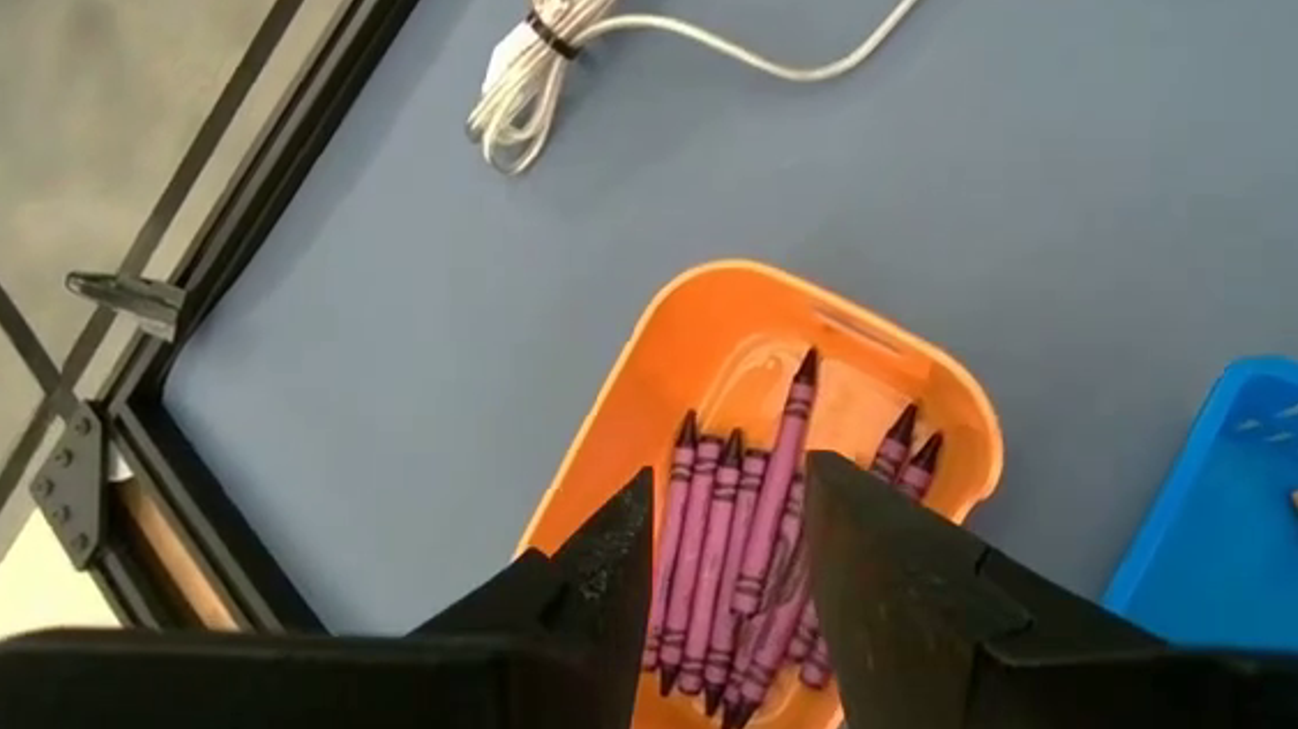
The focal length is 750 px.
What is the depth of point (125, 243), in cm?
157.0
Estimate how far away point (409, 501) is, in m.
0.314
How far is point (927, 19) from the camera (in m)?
0.254
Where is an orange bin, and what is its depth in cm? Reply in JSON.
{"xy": [734, 319], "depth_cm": 24.2}
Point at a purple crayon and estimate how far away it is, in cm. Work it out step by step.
Position in the image: (805, 381)
Edges: (741, 614), (814, 350)
Size in pixels = sqrt((814 - 741)**2 + (614 - 350)**2) = 274 px
Physical size ~ 9.0 cm
Depth = focal length * physical size / size in pixels = 750 * 9.0 / 274 = 24.6 cm
